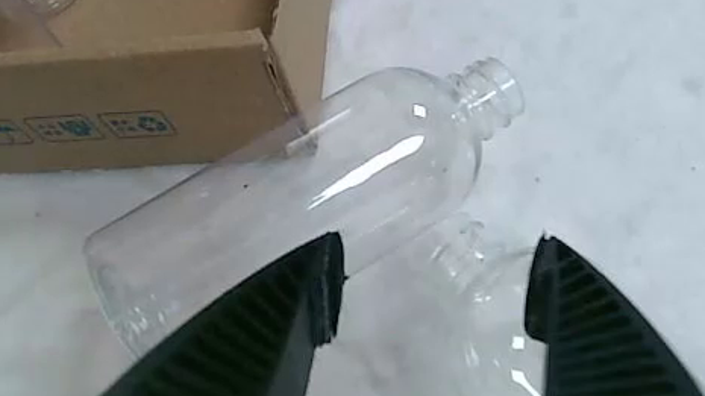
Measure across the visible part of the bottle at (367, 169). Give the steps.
Real size: about 13.5 cm
Opposite edges: (110, 319), (515, 84)
Size in pixels = sqrt((515 - 110)^2 + (319 - 84)^2) = 468 px
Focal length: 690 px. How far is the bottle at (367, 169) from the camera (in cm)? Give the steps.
Distance from the camera = focal length * real size / size in pixels = 690 * 13.5 / 468 = 19.9 cm
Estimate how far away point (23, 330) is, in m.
0.198
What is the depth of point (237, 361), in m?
0.095
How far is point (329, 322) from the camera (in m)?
0.126
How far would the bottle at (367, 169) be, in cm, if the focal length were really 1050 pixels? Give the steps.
Distance from the camera = focal length * real size / size in pixels = 1050 * 13.5 / 468 = 30.3 cm
